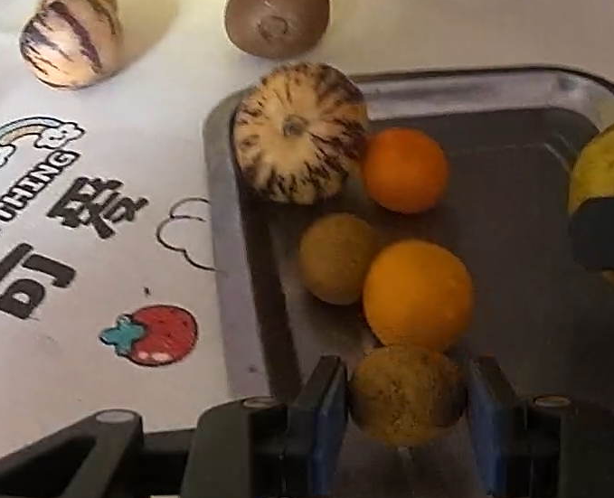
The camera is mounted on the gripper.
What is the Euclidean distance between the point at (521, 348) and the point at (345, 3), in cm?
Roughly 28.3 cm.
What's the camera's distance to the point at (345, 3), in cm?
Roughly 40.9 cm.
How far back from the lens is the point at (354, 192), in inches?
Roughly 10.1 in.
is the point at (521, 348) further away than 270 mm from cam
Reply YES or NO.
NO.
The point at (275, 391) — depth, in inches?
Roughly 7.0 in.
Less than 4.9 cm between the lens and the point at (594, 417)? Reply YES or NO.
NO.
